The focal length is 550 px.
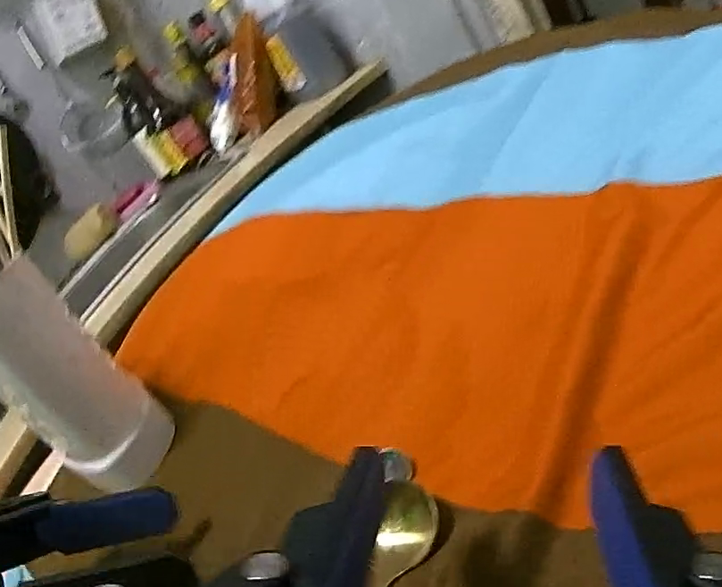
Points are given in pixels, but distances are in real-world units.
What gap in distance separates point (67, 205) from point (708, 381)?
1118 mm

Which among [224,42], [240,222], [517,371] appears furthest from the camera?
[224,42]

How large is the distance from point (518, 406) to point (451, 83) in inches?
13.12

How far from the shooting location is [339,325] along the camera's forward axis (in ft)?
0.878

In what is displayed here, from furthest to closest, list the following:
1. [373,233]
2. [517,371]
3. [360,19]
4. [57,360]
[360,19] > [373,233] > [57,360] > [517,371]

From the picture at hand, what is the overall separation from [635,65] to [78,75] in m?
1.077

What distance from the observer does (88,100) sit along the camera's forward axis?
99.5 cm

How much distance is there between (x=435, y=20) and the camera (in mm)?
717

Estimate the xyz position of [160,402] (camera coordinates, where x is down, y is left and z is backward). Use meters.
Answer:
(0.065, 0.128, -0.325)

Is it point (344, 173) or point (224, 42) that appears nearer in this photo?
point (344, 173)

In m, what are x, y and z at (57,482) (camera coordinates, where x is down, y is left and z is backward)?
(0.127, 0.225, -0.335)

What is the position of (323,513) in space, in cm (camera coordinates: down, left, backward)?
(4.0, 0.8, -9.6)

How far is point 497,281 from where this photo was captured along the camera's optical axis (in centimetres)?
22.6

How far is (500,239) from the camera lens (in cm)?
24.5

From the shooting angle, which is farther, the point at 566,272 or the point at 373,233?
the point at 373,233

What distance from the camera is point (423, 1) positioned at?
704mm

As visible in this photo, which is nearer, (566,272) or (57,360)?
(566,272)

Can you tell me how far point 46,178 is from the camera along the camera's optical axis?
929mm

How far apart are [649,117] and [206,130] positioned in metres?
0.861

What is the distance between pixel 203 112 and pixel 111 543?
908 mm

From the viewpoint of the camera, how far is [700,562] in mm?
66

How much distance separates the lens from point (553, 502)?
139 millimetres

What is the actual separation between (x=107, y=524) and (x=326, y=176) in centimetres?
29.3
